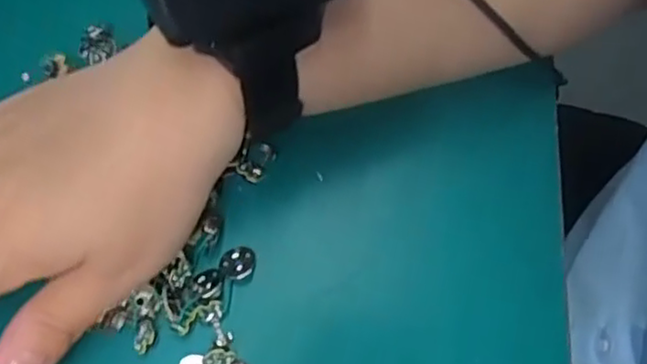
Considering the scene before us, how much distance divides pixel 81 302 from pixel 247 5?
0.12 meters

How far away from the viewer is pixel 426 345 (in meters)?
0.39

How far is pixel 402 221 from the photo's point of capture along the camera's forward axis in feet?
1.23

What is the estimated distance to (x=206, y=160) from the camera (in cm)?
24.2

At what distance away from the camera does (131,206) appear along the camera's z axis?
23.6 centimetres

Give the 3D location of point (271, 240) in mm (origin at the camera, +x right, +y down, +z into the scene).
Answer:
(-26, 29, 339)

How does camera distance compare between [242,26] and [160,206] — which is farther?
[160,206]

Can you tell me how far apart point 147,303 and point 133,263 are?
3.6cm

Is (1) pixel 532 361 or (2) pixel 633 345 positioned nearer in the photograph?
(2) pixel 633 345

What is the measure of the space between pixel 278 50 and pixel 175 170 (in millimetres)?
56

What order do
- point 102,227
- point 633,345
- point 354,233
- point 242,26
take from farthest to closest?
point 354,233 > point 633,345 > point 102,227 > point 242,26

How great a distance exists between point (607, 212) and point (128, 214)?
224mm

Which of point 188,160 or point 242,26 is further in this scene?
point 188,160

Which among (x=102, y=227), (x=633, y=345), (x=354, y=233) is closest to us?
(x=102, y=227)

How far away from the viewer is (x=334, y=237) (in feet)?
1.19

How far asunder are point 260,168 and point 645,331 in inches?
7.19

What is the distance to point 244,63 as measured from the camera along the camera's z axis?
21.8 centimetres

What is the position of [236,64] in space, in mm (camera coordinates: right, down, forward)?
(-27, -37, 218)

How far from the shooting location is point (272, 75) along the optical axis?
0.745 feet

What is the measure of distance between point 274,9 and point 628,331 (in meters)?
0.21

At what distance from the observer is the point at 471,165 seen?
36.3 centimetres

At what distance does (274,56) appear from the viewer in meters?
0.22

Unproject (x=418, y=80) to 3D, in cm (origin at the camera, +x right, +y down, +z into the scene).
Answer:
(3.9, -4.1, 27.8)
